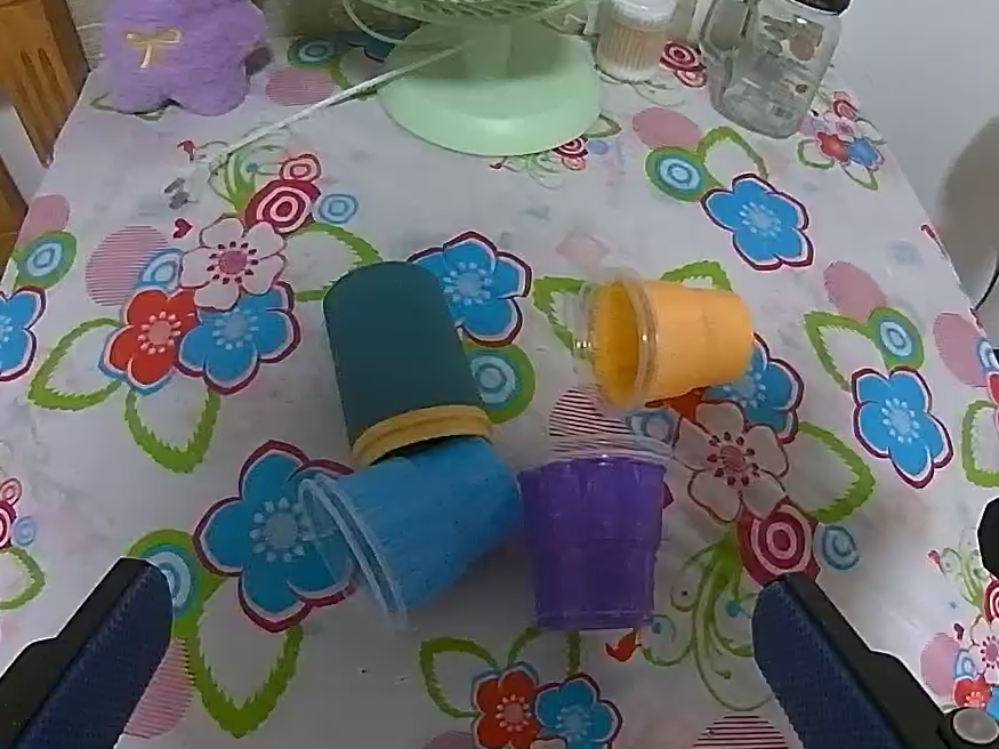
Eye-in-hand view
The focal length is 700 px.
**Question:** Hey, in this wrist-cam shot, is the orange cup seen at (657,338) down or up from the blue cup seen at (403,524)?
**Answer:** up

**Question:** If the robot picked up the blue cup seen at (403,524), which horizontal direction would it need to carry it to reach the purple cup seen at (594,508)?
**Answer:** right

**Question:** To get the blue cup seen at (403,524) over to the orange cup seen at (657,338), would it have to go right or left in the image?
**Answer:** right

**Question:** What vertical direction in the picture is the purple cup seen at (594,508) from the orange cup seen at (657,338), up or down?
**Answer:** down

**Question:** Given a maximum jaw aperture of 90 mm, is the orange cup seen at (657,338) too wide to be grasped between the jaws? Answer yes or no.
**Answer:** no

